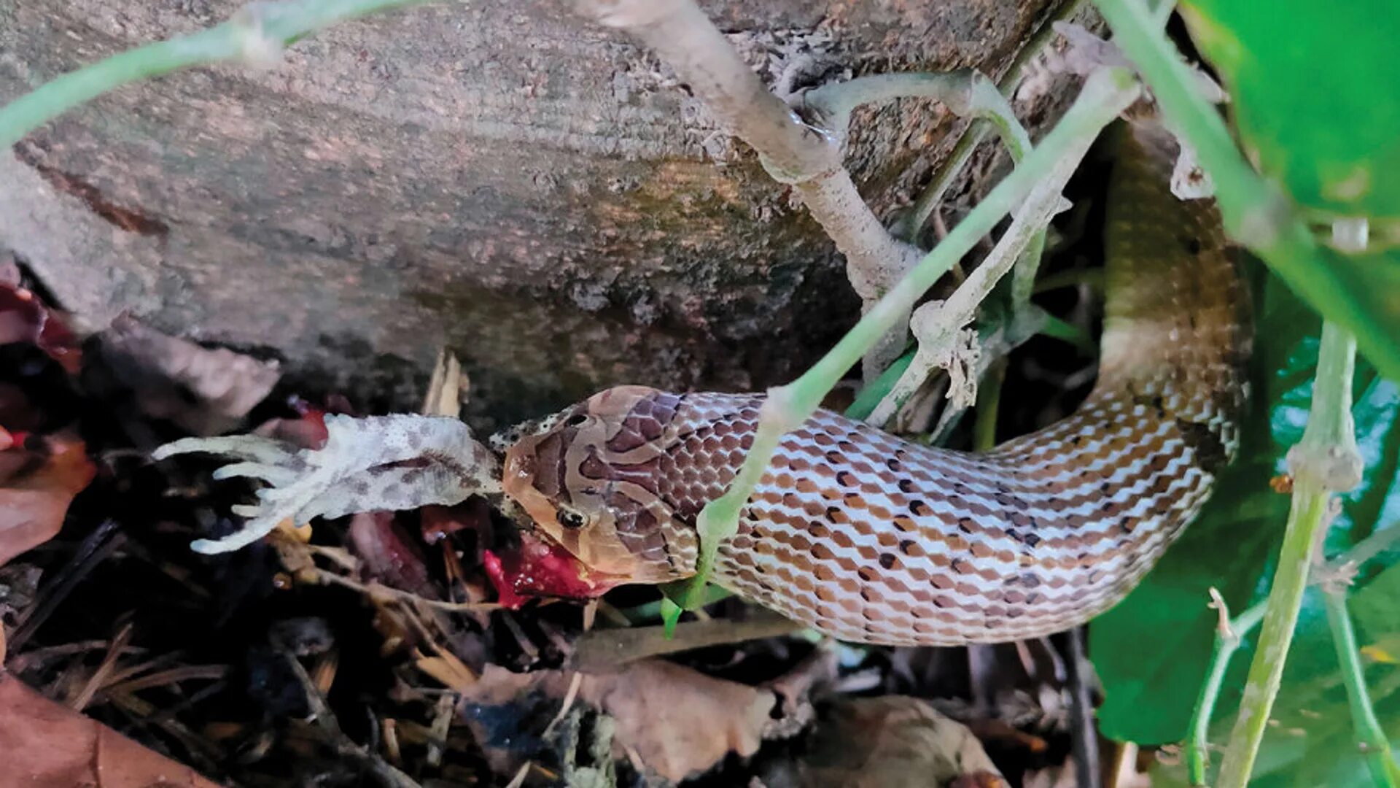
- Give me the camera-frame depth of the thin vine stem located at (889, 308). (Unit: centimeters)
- 16.3 cm
